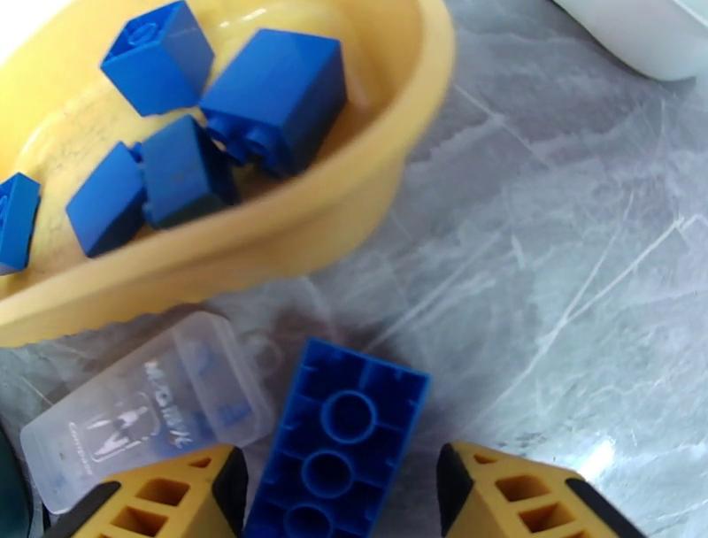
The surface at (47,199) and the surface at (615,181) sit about 26.4 centimetres from each other.
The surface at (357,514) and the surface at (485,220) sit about 9.6 centimetres from each other.
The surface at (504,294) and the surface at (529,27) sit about 13.9 centimetres from each other.
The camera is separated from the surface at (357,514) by 8.2 centimetres.
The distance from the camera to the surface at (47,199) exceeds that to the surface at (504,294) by 3.3 centimetres.
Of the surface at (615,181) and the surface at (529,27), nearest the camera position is the surface at (615,181).
